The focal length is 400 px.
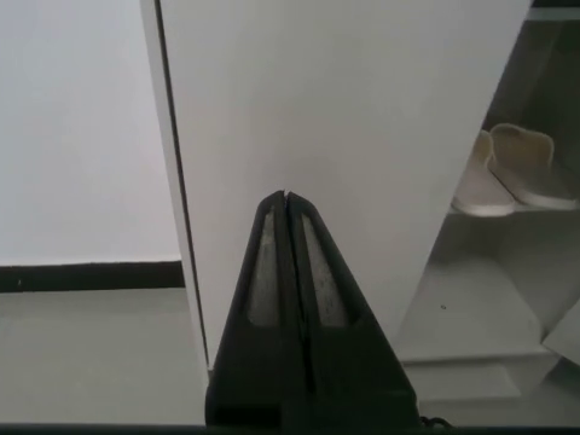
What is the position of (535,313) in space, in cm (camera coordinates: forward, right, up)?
(65.9, 38.4, -15.1)

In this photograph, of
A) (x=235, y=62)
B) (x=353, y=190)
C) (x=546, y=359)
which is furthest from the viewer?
(x=546, y=359)

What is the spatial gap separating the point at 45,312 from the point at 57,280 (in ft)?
0.212

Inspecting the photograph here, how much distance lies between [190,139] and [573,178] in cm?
52.0

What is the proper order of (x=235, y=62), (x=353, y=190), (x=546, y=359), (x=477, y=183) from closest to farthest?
(x=235, y=62) < (x=353, y=190) < (x=477, y=183) < (x=546, y=359)

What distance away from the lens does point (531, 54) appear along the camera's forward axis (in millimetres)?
629

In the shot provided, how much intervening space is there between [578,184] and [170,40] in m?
0.542

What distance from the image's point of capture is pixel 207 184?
0.339 meters

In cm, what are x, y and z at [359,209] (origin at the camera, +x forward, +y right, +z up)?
(38.6, 6.4, 0.8)

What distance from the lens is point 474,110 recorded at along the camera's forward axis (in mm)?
338

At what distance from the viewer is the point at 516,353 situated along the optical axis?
615 mm

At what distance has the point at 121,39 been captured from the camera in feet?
1.726

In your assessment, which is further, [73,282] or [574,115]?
[73,282]

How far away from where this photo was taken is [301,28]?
0.905 ft

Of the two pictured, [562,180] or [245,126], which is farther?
[562,180]

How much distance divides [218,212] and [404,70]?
191 mm

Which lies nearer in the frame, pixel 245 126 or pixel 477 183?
pixel 245 126

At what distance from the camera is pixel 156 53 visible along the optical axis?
0.266 metres

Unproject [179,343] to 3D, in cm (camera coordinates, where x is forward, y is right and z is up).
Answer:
(72.0, -20.7, -23.5)

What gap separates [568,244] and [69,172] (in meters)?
0.769

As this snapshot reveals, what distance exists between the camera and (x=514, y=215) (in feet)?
2.303

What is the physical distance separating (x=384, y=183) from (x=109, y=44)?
0.424m

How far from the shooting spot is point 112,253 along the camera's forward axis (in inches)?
29.29
